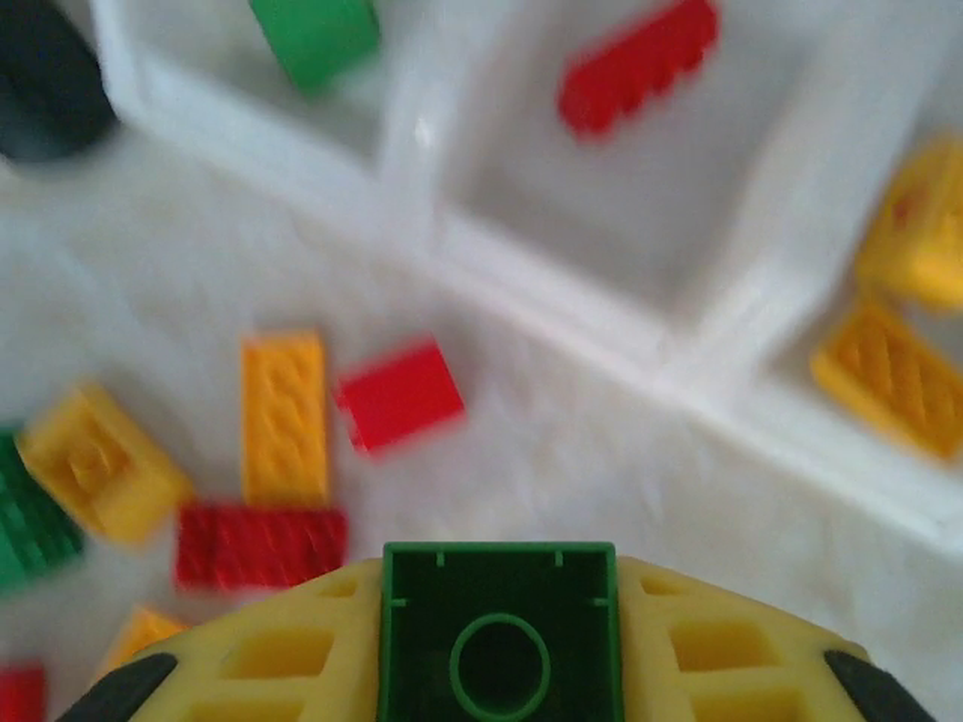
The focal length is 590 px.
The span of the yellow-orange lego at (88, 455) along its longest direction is 59mm.
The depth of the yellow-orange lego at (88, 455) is 219mm.
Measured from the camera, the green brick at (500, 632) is 73mm away.
